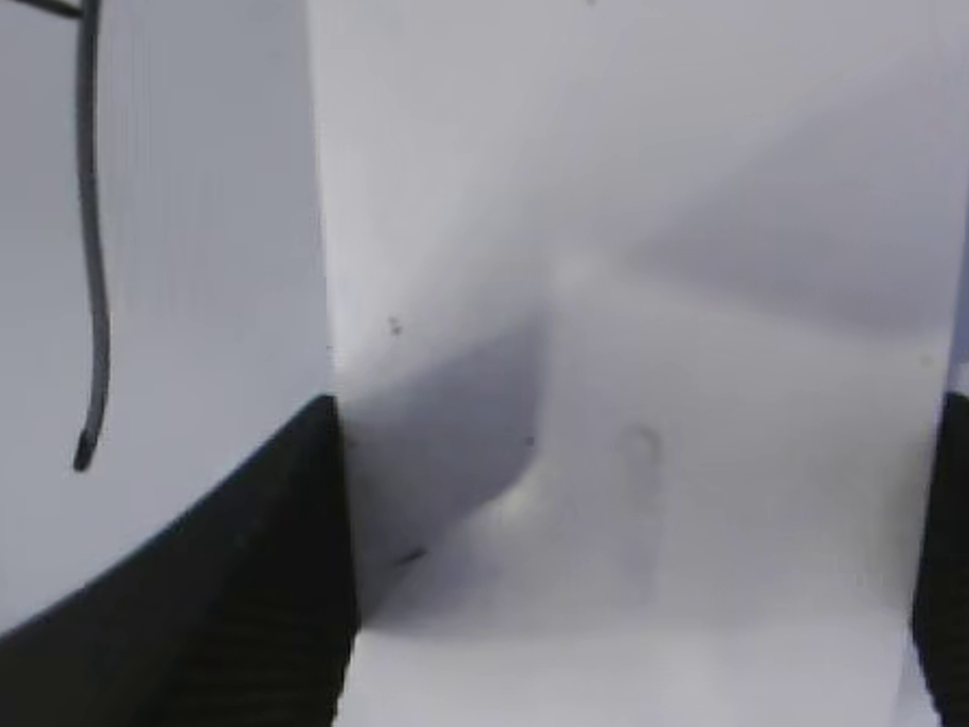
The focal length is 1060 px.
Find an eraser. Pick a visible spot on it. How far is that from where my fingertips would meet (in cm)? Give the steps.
Where the fingertips would meet: pixel (632, 459), depth ≈ 12.1 cm
Eraser: pixel (639, 256), depth ≈ 10.1 cm
Forward = object depth − fingertip depth = 10.1 − 12.1 = -2.0 cm
Right of the fingertips ≈ 0.1 cm
Down from the fingertips ≈ -2.4 cm
Distance = √(forward² + right² + down²) = √((-2.0)² + 0.1² + (-2.4)²) = 3.1 cm
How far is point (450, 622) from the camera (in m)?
0.11
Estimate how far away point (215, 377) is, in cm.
14.6
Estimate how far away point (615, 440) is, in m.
0.11
